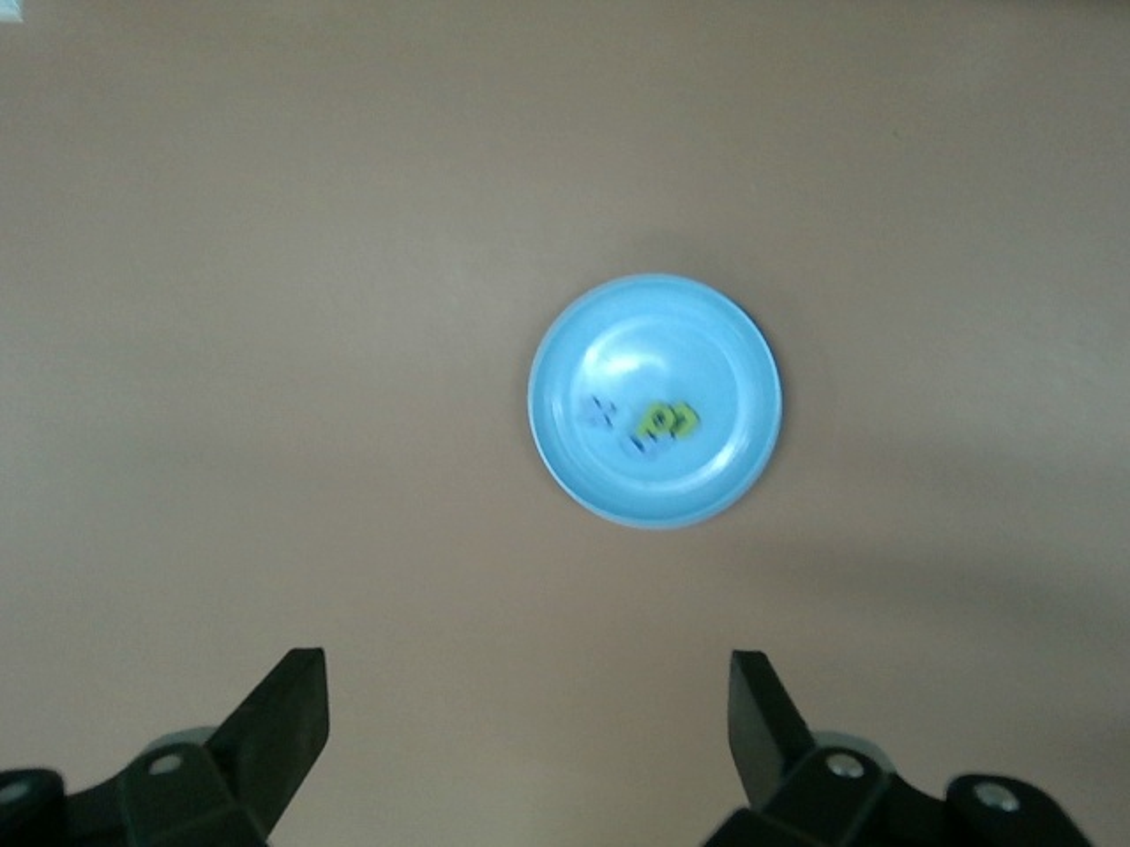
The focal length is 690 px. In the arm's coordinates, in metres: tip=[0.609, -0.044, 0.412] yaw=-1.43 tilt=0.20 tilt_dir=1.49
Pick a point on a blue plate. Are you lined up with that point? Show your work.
Blue plate: at (654, 378)
Going straight down, the gripper lands at: (655, 482)
Error right in the image ≈ 0.000 m
Error up in the image ≈ 0.086 m
Image right, in the arm's axes = (cos(yaw), sin(yaw)) = (cos(-1.43), sin(-1.43)) = (0.140, -0.990)
Image up, in the arm's axes = (-sin(yaw), cos(yaw)) = (0.990, 0.140)
Move = error right × image right + error up × image up = 0.000 × (0.140, -0.990) + 0.086 × (0.990, 0.140) = (0.085, 0.012) m
Target = tip + move = (0.609, -0.044) + (0.085, 0.012) = (0.694, -0.032) m
Distance to move = √(0.085² + 0.012²) = 0.086 m
Lined up (within 0.02 m)? 0.086 ≥ 0.02, so no
